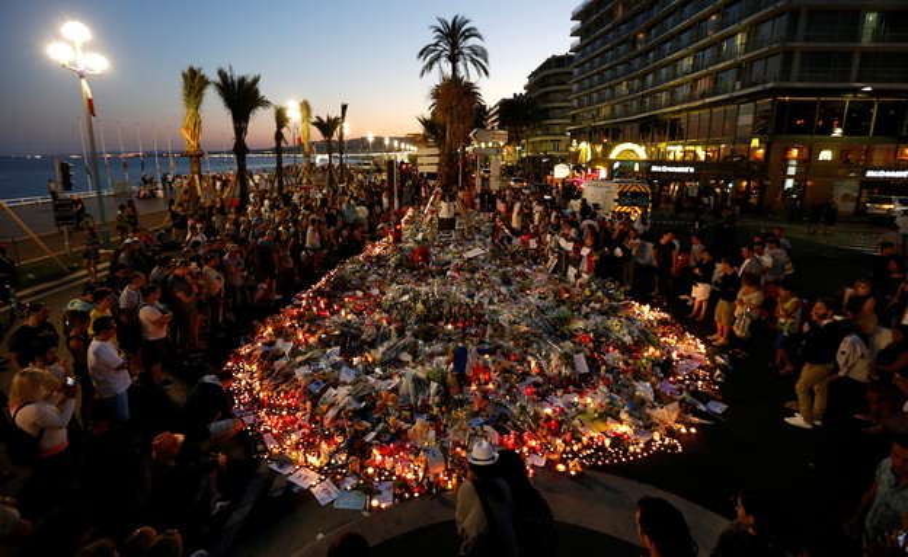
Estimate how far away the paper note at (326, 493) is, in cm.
535.9
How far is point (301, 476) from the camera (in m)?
5.609
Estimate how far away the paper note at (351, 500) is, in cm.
521.9
